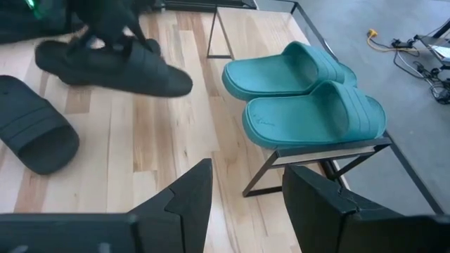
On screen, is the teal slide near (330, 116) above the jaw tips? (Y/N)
Y

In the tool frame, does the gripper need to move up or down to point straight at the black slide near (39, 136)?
down

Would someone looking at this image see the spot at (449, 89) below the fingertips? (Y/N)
N

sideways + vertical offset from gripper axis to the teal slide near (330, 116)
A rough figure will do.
right 16 cm; down 6 cm

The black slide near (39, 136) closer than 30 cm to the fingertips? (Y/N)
N

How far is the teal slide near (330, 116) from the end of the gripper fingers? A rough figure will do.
approx. 30 cm

